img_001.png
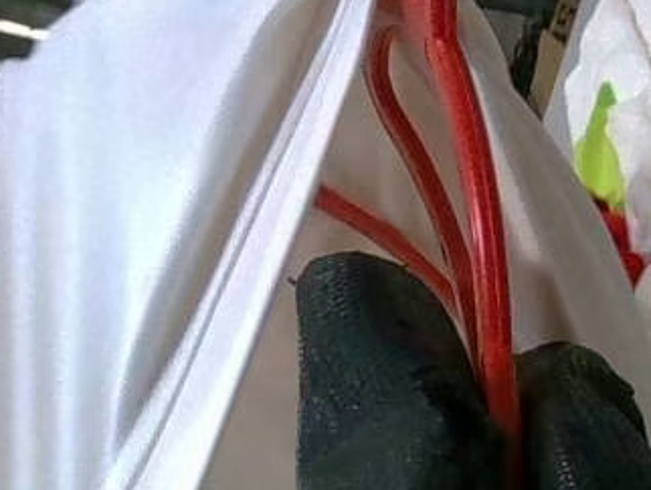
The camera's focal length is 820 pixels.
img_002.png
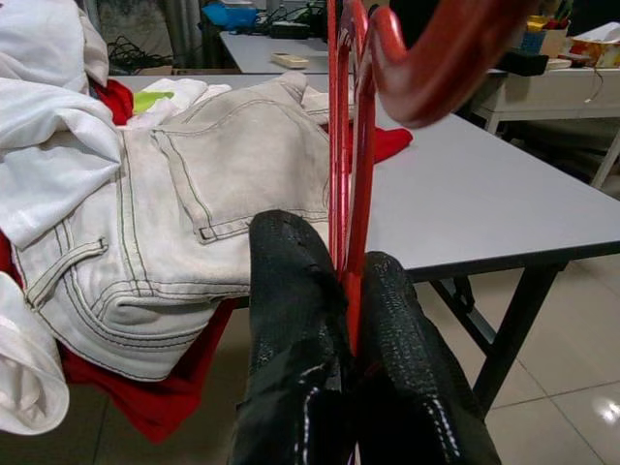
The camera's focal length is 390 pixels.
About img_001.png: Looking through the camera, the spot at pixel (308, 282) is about 0.10 metres away.
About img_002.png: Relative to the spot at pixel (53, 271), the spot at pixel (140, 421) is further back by 0.04 metres.
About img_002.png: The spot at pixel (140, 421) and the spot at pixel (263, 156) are 0.20 metres apart.
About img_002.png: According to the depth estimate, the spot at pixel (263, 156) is 0.29 metres from the camera.
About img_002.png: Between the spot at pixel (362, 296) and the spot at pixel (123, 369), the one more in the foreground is the spot at pixel (362, 296).
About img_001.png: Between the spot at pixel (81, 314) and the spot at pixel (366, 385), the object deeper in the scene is the spot at pixel (81, 314).
